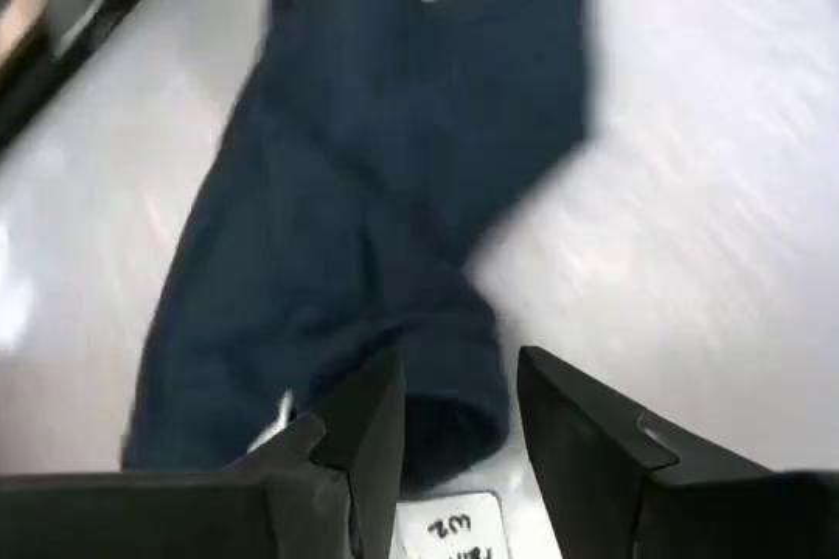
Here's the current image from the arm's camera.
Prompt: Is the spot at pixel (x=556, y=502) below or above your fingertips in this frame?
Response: below

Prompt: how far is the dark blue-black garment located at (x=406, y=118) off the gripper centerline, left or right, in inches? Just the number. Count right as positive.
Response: -0.5

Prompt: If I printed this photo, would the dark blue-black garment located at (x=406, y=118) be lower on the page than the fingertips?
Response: no

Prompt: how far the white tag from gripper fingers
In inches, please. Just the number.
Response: 4.8

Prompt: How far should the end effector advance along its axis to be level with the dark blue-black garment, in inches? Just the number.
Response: 6.0

